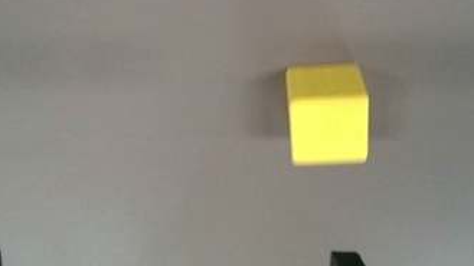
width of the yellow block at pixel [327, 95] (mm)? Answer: The yellow block at pixel [327, 95]: about 49 mm.
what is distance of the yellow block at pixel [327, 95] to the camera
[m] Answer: The depth is 0.358 m.
